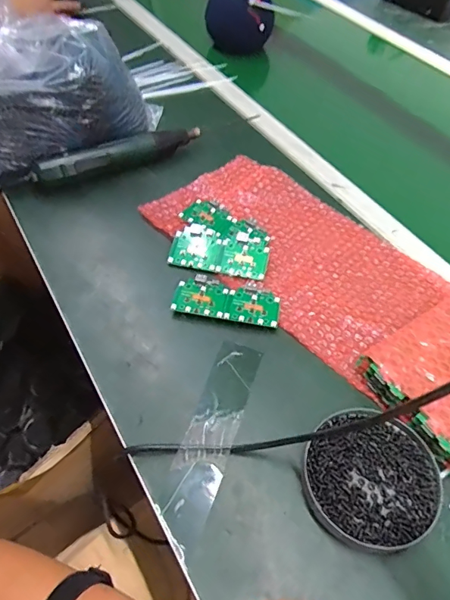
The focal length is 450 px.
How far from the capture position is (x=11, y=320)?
40.21 inches

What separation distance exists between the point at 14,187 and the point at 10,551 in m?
0.466

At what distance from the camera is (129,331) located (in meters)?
0.480

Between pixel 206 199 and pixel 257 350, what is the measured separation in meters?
0.234

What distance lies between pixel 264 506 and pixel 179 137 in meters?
0.505

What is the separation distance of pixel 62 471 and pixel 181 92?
620mm

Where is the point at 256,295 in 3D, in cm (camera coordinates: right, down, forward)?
(3.6, -0.5, 51.2)

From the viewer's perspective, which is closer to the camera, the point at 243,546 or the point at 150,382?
the point at 243,546

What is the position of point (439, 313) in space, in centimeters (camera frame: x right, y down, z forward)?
(21.9, 1.4, 46.0)

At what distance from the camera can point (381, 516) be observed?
36.8cm

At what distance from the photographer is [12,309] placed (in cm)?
102.5

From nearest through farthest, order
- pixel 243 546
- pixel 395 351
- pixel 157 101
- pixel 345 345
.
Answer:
pixel 243 546
pixel 395 351
pixel 345 345
pixel 157 101

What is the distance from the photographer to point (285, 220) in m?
0.594

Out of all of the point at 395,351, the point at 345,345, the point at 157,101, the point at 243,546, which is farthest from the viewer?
the point at 157,101

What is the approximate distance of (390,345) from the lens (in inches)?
17.24

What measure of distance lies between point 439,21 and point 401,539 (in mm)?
1104

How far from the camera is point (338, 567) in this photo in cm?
35.5

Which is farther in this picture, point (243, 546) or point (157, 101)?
point (157, 101)

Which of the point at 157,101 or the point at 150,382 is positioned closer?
the point at 150,382

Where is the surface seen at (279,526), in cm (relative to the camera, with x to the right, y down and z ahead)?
(4.4, 18.6, 36.9)

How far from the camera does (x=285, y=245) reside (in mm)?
565

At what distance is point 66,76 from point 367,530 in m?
0.587

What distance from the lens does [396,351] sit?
43.4 cm
